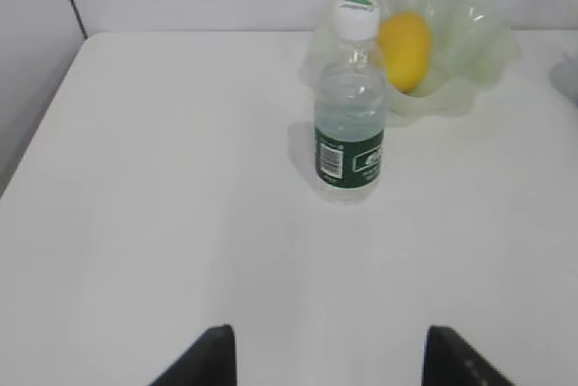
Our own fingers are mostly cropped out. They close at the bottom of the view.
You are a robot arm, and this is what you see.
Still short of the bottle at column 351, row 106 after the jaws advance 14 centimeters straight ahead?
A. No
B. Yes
B
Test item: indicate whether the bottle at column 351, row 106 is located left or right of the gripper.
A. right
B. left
A
